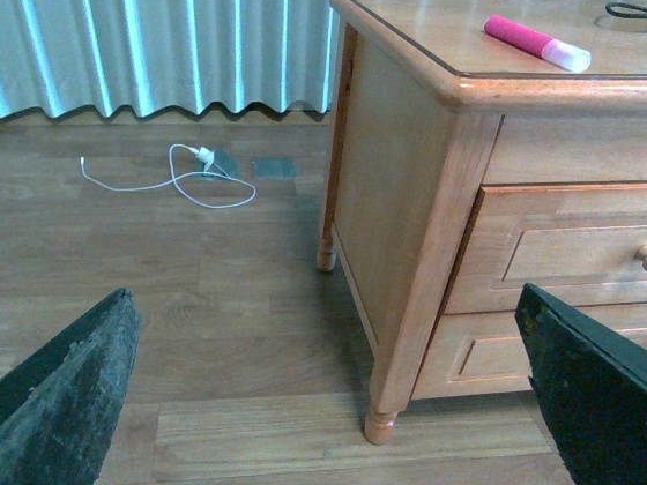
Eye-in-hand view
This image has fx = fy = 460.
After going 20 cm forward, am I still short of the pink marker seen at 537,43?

Yes.

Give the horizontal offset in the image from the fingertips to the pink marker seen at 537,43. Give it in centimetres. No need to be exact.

20 cm to the right.

